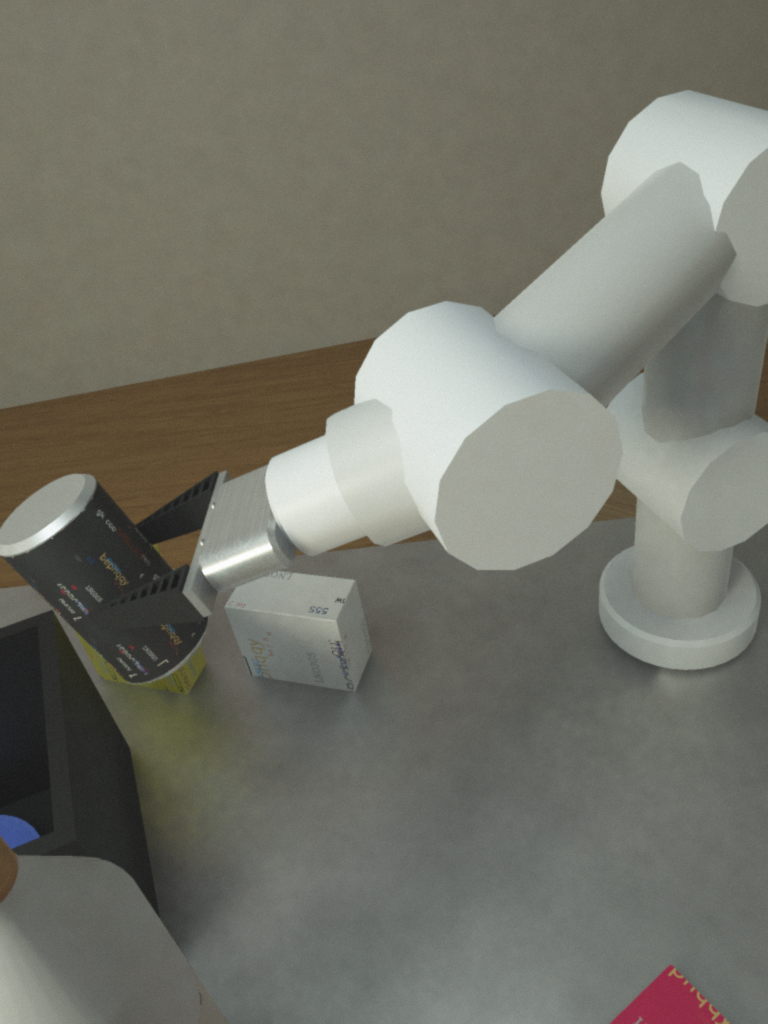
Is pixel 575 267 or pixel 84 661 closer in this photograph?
pixel 575 267

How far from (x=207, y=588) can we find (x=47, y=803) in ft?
1.164

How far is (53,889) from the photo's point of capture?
329 mm

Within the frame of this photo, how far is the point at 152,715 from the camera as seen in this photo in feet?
2.453

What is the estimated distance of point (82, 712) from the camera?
0.594 m

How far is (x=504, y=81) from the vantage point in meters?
2.550

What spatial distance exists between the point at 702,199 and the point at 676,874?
43.1 cm

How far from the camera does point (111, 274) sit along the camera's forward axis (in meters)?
2.767

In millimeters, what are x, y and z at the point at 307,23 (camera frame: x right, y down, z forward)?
(-216, -1380, 2395)

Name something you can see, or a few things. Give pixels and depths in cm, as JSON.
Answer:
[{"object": "box", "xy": [301, 629], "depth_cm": 69.9}]

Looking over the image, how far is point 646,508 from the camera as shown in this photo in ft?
2.146

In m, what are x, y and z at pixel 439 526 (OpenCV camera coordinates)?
(0.026, 0.007, 0.392)

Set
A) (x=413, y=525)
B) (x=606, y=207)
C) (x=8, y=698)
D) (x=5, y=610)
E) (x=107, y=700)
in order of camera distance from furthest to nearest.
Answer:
(x=5, y=610) → (x=107, y=700) → (x=8, y=698) → (x=606, y=207) → (x=413, y=525)

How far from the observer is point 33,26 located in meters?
2.321

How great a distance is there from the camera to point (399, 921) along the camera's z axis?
57.6cm

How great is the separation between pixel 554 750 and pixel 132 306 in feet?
8.349

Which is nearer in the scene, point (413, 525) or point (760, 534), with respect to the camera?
point (413, 525)

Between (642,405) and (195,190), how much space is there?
2.347m
